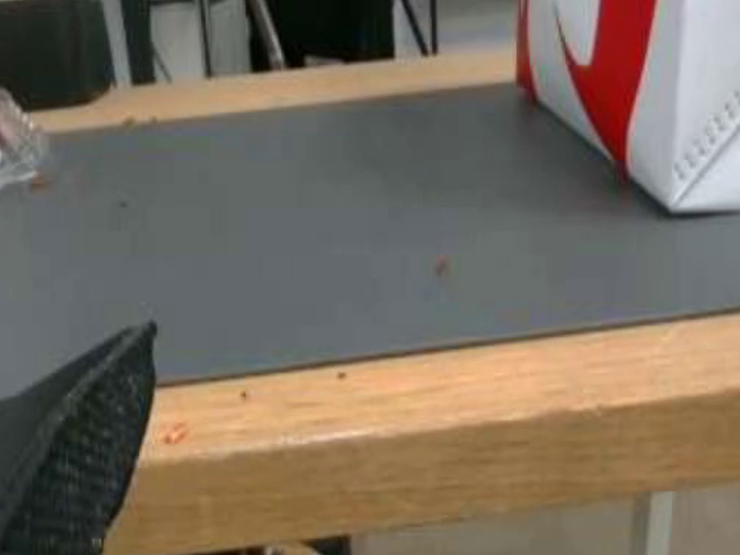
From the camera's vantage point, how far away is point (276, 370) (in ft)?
0.667

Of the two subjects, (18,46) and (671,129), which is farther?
(18,46)

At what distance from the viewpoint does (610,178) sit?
323 millimetres

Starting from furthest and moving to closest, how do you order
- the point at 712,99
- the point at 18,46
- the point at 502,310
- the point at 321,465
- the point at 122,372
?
the point at 18,46
the point at 712,99
the point at 502,310
the point at 321,465
the point at 122,372

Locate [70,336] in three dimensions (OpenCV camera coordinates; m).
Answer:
(-0.099, 0.015, 0.240)

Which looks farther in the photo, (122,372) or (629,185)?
(629,185)

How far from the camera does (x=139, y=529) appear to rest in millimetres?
176

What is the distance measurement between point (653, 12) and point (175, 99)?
528 millimetres

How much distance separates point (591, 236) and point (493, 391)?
0.102 meters

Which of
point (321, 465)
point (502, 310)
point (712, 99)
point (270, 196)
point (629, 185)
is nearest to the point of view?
point (321, 465)

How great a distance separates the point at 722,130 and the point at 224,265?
19.3 centimetres

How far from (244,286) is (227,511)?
0.321 feet

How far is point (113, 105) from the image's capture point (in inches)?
28.35

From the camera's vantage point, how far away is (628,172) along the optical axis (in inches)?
12.28

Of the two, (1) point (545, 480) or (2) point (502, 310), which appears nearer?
(1) point (545, 480)

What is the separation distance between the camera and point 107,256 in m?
0.309

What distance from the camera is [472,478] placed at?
0.173 metres

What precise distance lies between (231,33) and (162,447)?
8.079 ft

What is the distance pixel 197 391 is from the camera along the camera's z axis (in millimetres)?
200

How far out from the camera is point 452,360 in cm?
19.8

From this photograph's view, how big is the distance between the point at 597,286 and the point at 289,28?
2714 millimetres

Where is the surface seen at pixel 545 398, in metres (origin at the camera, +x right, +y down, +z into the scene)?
(0.043, 0.023, 0.176)

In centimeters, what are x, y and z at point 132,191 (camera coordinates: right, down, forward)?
(-13.3, -3.5, 40.9)
